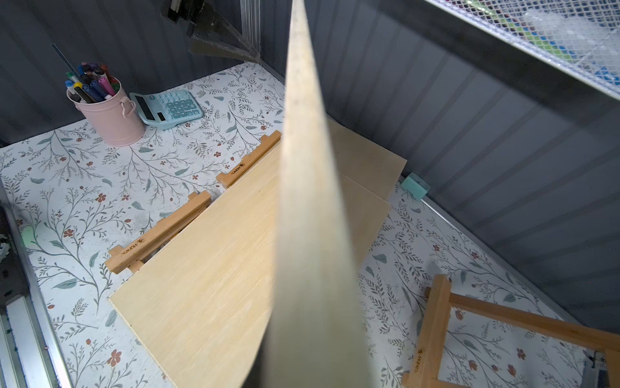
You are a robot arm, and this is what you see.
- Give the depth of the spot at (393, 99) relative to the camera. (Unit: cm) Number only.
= 53.4
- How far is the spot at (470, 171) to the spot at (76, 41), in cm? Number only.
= 93.3
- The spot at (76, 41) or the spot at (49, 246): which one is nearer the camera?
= spot at (49, 246)
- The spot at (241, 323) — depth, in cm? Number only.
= 33.3
